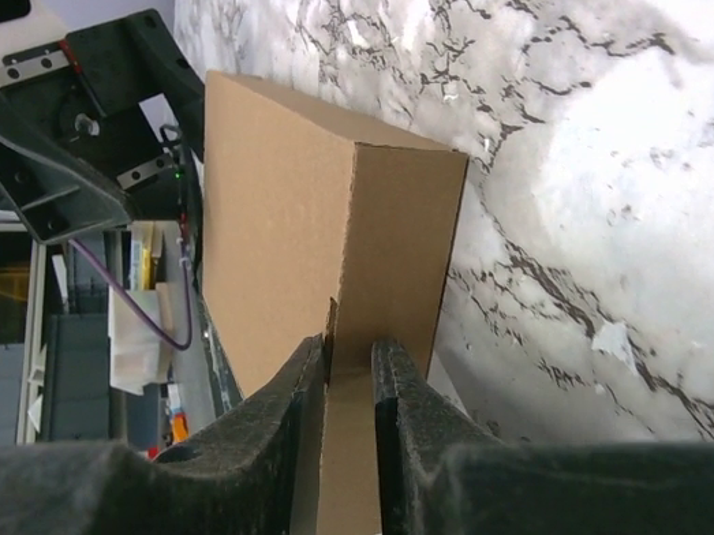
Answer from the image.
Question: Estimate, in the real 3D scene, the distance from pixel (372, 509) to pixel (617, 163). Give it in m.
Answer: 0.125 metres.

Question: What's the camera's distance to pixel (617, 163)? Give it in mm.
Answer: 95 millimetres.

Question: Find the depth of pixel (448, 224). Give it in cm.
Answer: 14.2 centimetres.

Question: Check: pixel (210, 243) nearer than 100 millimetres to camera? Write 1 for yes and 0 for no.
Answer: 0

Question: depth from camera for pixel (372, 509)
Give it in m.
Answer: 0.165 metres.

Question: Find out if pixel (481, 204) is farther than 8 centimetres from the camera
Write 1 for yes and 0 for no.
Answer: 1

